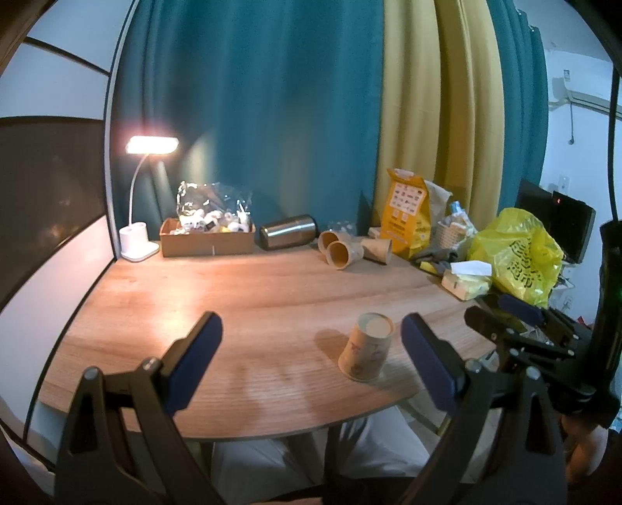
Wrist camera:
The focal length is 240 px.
What's the depth of the surface at (223, 94) in this frame? Roughly is fine. -> 51 cm.
depth check: the surface at (391, 160) beyond the surface at (237, 115)? True or false? -> True.
Distance of the surface at (310, 246) from camera < 47 cm? True or false? -> False.
What's the z-distance of the surface at (156, 361) from the camera? Roughly is fine. -> 7 cm.
What is the distance between the camera and the surface at (377, 169)? Roughly is fine. -> 78 cm.
what depth is the surface at (416, 219) at
Roughly is fine. -> 64 cm.
